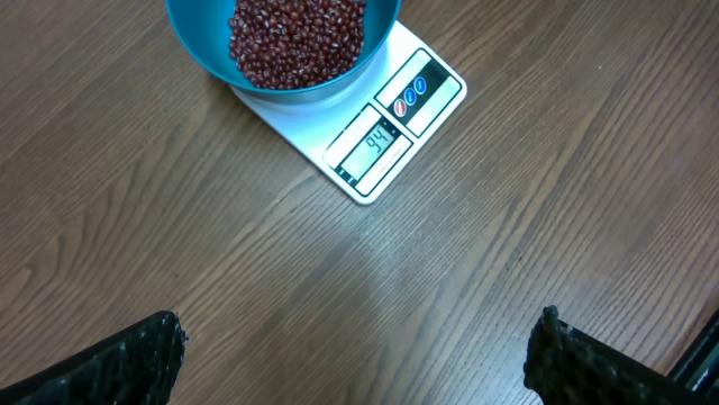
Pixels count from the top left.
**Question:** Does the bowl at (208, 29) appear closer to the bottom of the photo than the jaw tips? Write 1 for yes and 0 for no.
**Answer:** 0

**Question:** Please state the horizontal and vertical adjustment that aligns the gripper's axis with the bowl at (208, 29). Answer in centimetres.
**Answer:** left: 12.2cm, up: 7.0cm

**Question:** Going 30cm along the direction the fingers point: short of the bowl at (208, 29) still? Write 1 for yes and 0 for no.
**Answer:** 0

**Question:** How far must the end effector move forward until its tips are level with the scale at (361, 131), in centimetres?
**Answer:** approximately 25.2cm

